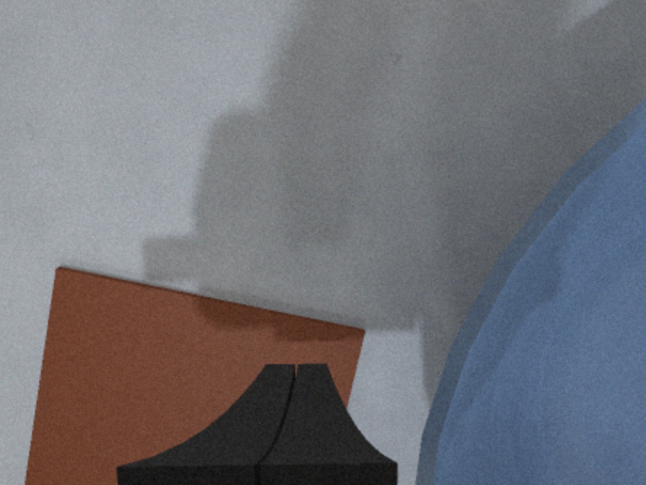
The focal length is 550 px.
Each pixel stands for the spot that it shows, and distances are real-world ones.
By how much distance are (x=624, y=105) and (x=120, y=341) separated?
142mm

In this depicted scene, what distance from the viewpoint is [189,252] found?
0.142m

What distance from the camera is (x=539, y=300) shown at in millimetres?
127

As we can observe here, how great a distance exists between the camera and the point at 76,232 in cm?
14.1

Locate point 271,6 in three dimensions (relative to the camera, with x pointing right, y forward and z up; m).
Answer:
(-0.012, 0.130, 0.057)

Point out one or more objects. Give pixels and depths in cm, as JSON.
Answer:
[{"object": "tile", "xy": [149, 382], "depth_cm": 14.6}]

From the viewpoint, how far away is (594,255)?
0.131 m

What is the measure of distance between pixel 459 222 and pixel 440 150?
1.9cm

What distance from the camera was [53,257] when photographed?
143 millimetres

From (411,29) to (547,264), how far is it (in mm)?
64

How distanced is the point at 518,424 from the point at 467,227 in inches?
2.01

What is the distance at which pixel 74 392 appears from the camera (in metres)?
0.147

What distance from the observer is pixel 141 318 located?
143 millimetres

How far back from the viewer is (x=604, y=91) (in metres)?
0.133

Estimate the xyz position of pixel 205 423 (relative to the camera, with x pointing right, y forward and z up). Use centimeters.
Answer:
(-3.1, 14.8, -4.8)
